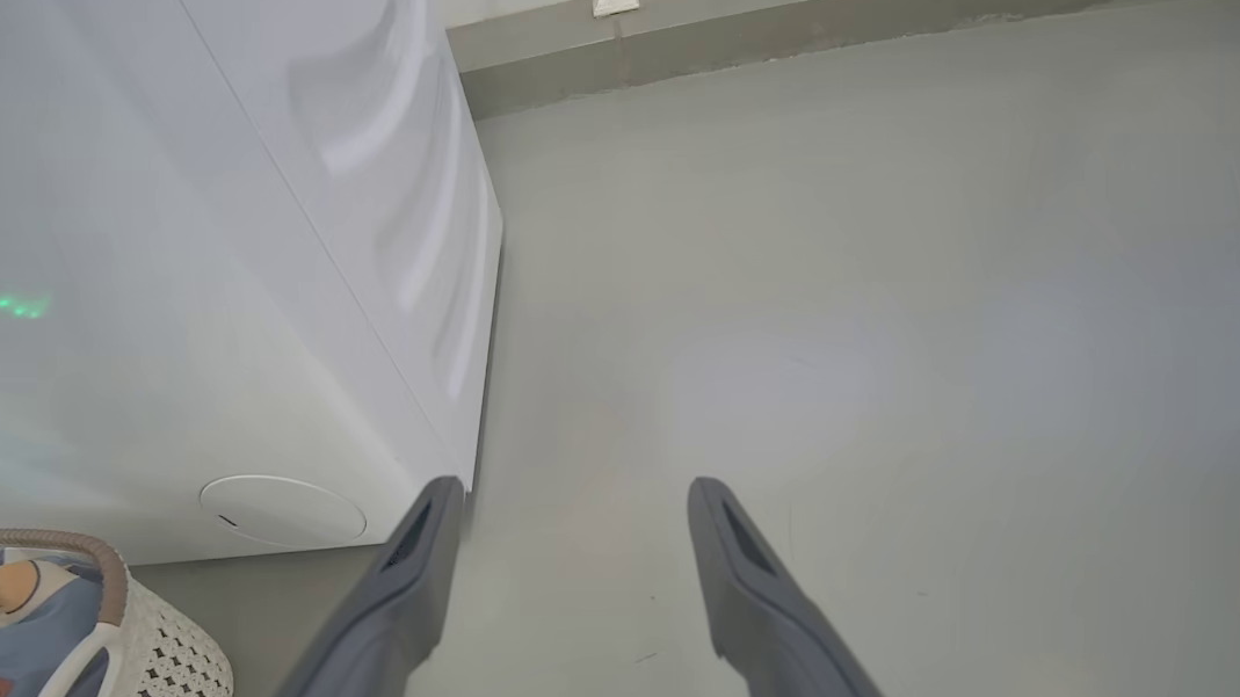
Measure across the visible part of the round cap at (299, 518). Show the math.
Real size ≈ 10.5 cm
Opposite edges: (204, 486), (358, 538)
Apparent size = √((358 − 204)² + (538 − 486)²) = 163 px
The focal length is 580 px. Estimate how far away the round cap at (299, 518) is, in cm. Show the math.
Depth = focal length × real size / apparent size = 580 × 10.5 / 163 = 37.4 cm
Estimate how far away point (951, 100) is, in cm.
66.7
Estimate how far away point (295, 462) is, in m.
0.33
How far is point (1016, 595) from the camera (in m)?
0.33
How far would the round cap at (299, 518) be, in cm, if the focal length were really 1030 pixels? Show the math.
Depth = focal length × real size / apparent size = 1030 × 10.5 / 163 = 66.3 cm
